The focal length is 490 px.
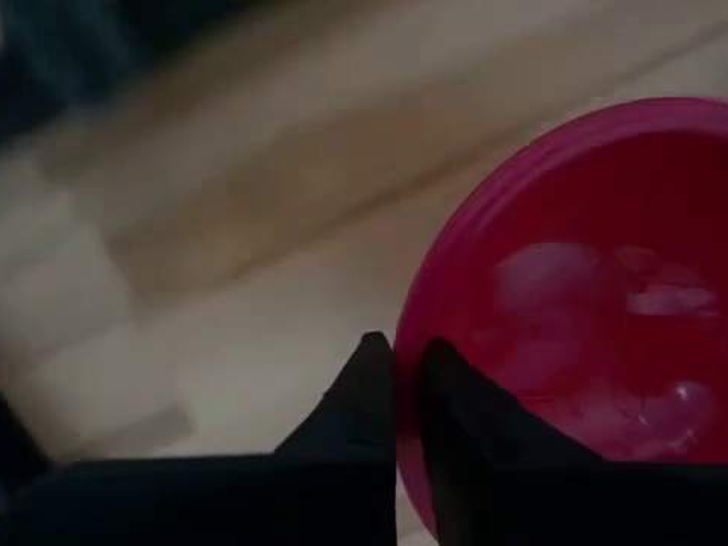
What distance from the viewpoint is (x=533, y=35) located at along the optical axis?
0.14 meters

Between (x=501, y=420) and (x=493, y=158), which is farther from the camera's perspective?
(x=493, y=158)

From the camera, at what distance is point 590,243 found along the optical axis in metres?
0.11

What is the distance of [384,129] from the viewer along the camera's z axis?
0.15 m

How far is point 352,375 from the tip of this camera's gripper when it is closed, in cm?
2.9

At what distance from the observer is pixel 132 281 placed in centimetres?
15.7

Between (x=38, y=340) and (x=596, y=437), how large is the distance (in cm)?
17.1

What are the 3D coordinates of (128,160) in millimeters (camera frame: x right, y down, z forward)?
(-71, -34, 150)

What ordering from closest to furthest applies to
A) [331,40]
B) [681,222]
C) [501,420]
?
[501,420]
[681,222]
[331,40]

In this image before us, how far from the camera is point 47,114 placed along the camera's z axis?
0.478 ft

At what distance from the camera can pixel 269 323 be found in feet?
0.52

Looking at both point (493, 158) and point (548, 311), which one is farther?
point (493, 158)

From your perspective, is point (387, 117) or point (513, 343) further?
point (387, 117)

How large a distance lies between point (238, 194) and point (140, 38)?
0.163ft

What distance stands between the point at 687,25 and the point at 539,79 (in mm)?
45

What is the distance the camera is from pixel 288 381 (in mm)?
163

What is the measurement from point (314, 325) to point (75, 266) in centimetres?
7.8

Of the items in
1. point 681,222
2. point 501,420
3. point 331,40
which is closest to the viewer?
point 501,420

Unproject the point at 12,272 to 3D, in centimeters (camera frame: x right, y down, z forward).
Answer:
(-11.2, 0.0, 15.8)

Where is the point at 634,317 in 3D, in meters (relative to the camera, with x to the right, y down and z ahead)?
(0.065, 0.011, 0.116)

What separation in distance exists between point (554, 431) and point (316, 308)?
0.334 feet

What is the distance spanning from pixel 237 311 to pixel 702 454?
0.14m

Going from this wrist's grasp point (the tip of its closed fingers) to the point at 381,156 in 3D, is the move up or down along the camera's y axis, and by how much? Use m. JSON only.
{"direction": "up", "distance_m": 0.055}

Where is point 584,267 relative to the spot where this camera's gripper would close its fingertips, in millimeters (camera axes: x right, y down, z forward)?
(39, -21, 4)

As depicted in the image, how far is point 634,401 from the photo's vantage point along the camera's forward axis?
0.391 ft

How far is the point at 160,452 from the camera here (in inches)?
6.64

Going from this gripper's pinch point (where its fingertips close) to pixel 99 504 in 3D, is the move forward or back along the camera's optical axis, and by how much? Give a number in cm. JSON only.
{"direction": "back", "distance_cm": 7.4}
